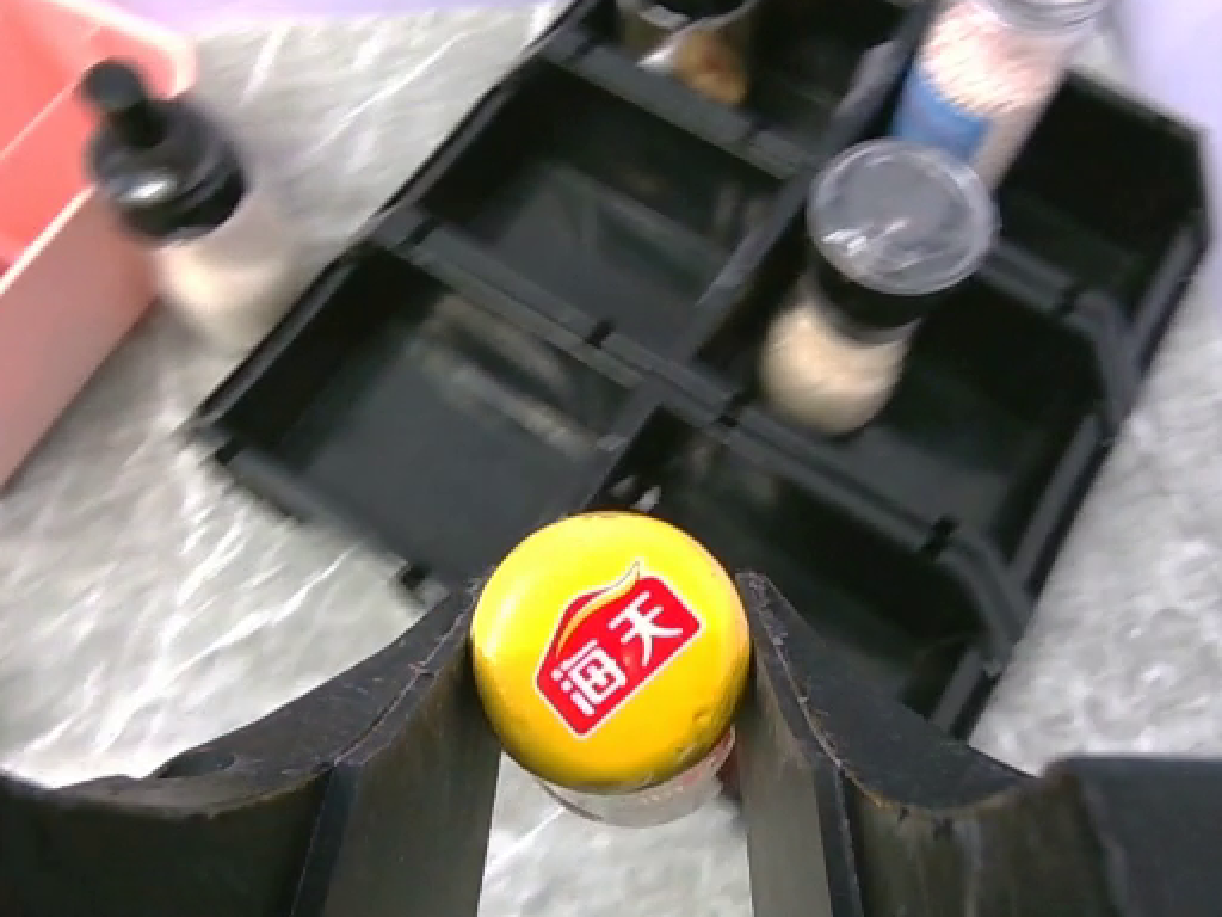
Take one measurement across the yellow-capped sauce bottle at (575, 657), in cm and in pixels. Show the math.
Real size ≈ 3.3 cm
Edge pixels: (472, 635), (740, 694)
Apparent size = √((740 − 472)² + (694 − 635)²) = 274 px
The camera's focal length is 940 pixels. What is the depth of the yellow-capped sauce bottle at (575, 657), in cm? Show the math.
Depth = focal length × real size / apparent size = 940 × 3.3 / 274 = 11.3 cm
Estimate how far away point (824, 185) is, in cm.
32.9
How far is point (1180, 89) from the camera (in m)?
0.533
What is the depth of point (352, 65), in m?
0.525
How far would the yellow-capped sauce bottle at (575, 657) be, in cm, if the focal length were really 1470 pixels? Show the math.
Depth = focal length × real size / apparent size = 1470 × 3.3 / 274 = 17.7 cm
